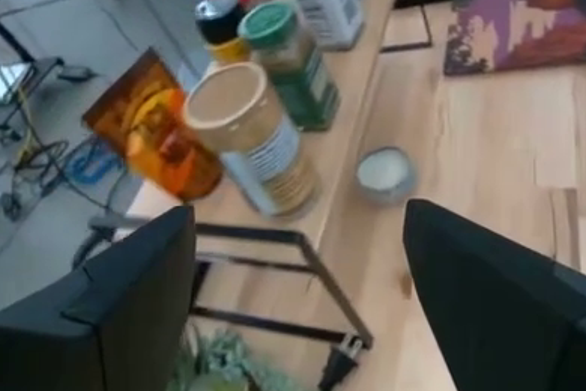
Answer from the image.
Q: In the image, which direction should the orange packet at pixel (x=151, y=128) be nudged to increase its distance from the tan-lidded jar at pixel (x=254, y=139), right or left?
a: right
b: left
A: b
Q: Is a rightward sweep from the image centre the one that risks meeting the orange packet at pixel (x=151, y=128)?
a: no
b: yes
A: a
